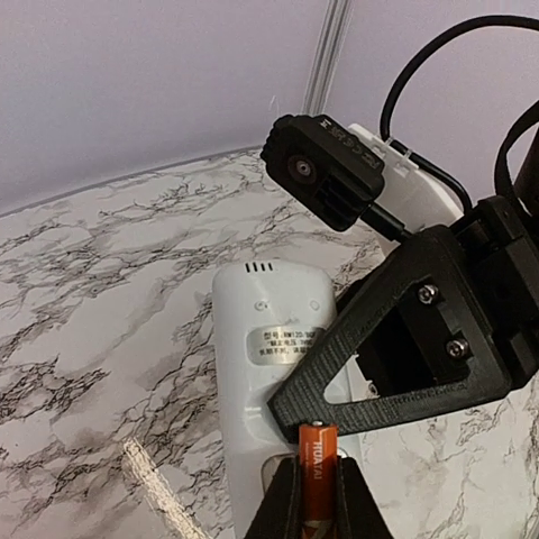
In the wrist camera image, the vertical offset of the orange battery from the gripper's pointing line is 1.2 centimeters up.
